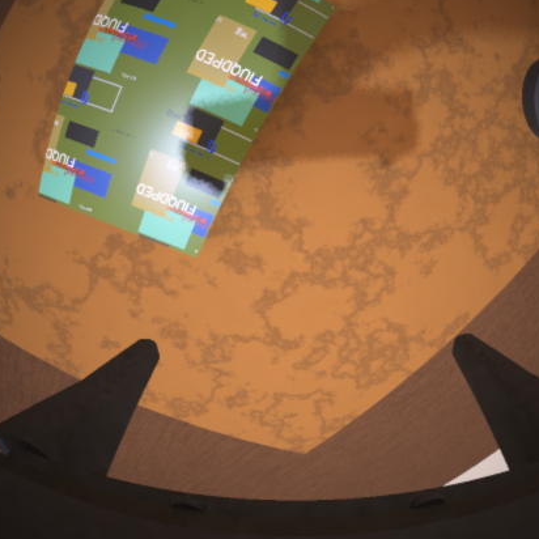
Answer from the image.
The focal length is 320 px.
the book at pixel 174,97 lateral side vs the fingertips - left
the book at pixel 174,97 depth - 0.16 metres
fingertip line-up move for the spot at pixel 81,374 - 0.26 metres left, 0.15 metres down
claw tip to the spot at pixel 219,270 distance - 0.18 metres
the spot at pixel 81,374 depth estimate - 0.30 metres
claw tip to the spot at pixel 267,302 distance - 0.19 metres
